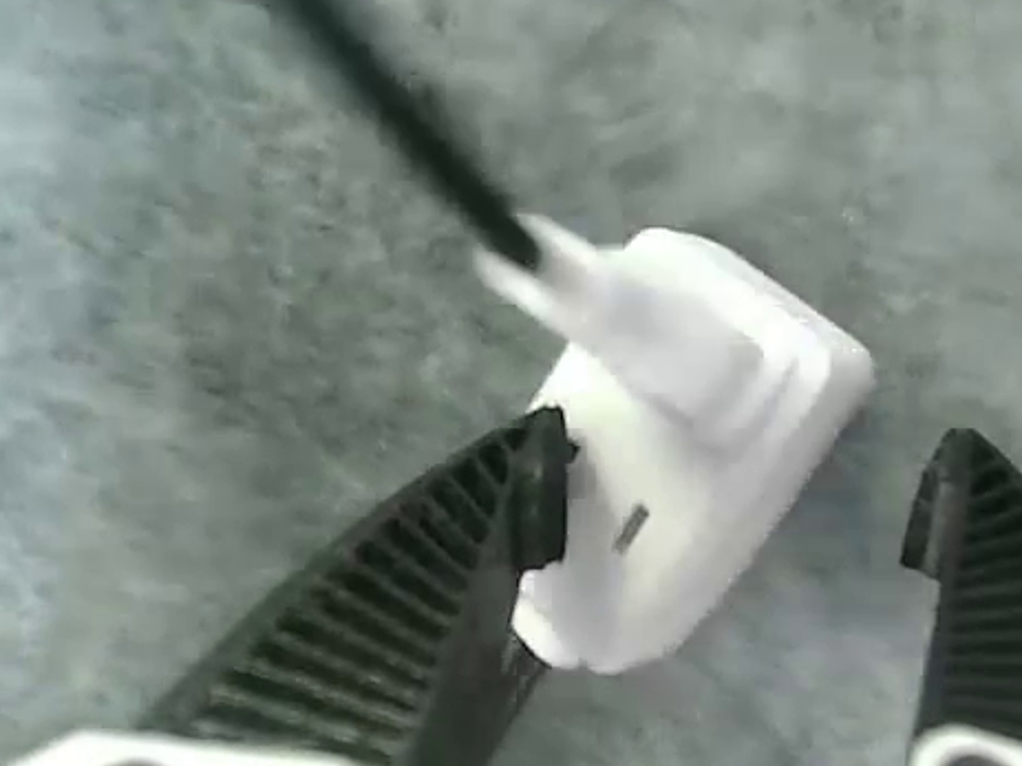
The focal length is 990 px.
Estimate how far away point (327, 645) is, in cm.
8.7
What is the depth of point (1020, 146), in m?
0.128
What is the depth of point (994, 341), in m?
0.132
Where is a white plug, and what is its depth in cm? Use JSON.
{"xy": [703, 387], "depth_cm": 11.3}
